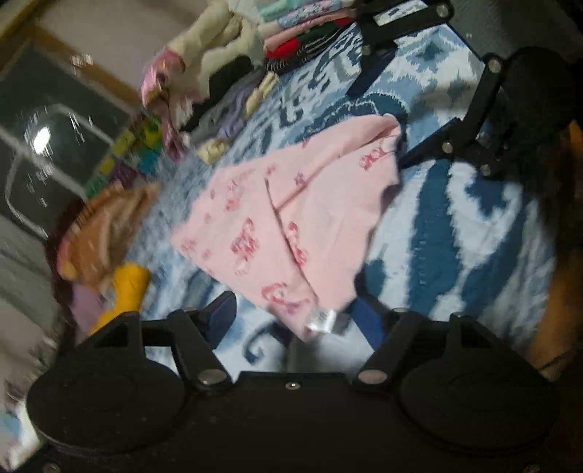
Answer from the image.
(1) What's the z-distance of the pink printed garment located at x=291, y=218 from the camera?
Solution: 0.210m.
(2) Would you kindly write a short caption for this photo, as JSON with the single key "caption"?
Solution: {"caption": "A black gripper reaches toward a pink printed garment on a blue-and-white bedspread, with folded clothes stacked behind"}
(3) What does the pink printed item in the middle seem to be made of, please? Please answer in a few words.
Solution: Soft woven fabric, perhaps cotton
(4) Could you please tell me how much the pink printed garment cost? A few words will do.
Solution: Can't tell from the photo
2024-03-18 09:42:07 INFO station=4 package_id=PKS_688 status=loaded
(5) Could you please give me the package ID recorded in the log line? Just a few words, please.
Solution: PKS_688
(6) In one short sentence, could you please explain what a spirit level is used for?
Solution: A spirit level is used to check whether a surface is perfectly horizontal or vertical.
